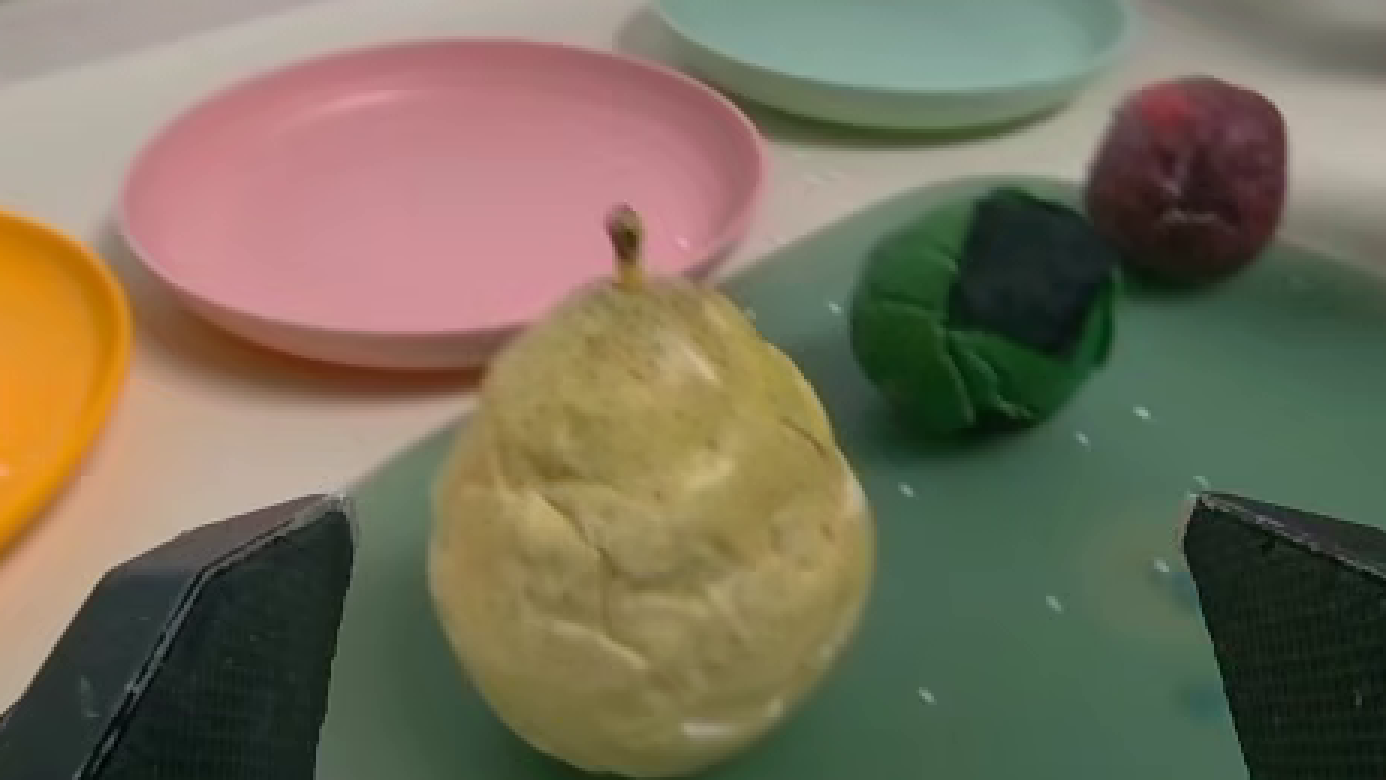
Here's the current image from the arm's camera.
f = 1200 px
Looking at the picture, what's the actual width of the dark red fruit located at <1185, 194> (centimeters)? Around 4.9 centimeters, I'd say.
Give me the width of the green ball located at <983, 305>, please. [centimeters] Roughly 6.0 centimeters.
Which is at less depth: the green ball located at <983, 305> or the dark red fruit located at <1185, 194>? The green ball, by the look of it.
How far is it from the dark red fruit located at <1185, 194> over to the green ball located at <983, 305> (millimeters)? That's roughly 97 millimeters.
